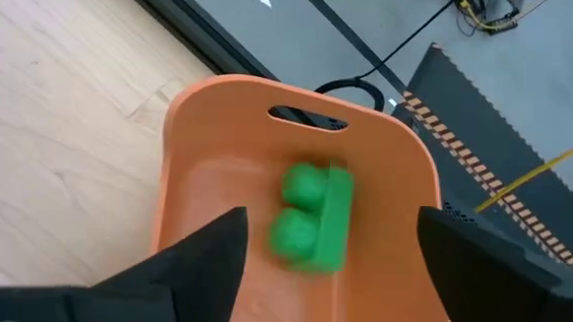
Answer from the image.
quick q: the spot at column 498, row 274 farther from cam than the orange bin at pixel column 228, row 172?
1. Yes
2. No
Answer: 2.
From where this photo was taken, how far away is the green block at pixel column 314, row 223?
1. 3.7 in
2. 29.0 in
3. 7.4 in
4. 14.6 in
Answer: 3.
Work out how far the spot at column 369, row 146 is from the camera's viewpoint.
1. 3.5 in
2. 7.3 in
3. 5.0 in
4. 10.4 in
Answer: 2.
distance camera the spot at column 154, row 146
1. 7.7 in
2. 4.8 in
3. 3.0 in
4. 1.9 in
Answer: 1.
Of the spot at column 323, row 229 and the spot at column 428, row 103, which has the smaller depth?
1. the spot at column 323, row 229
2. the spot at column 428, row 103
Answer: 1.
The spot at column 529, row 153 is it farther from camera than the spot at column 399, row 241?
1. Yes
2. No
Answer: 1.
